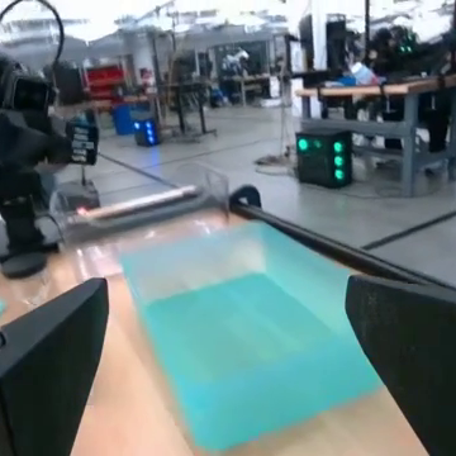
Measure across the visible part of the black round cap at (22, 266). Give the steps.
Real size ≈ 7.1 cm
Endpoints: (1, 266), (44, 266)
Size in the image = 44 − 1 = 43 px
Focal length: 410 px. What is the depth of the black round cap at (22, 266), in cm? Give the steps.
Depth = focal length × real size / size in the image = 410 × 7.1 / 43 = 67.7 cm
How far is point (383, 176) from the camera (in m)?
3.780
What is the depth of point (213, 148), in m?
5.233
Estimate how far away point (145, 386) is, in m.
0.365
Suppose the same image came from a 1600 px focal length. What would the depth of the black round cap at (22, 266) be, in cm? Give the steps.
Depth = focal length × real size / size in the image = 1600 × 7.1 / 43 = 264.2 cm
